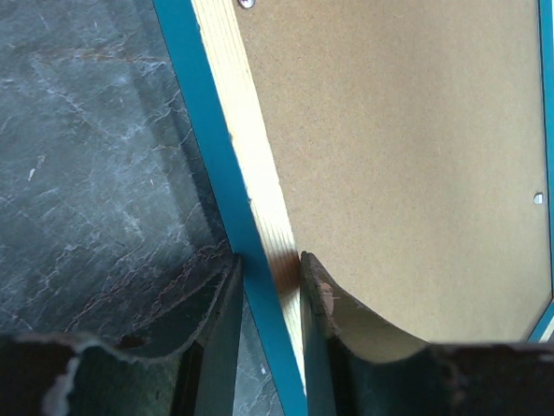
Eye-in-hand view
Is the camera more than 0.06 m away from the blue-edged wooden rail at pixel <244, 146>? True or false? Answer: True
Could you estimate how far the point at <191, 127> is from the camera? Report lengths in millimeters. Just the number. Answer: 136
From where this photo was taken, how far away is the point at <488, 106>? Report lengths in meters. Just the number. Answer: 0.269
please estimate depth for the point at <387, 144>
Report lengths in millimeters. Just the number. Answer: 194
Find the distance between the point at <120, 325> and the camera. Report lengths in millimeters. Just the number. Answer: 125
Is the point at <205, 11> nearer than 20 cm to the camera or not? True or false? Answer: True
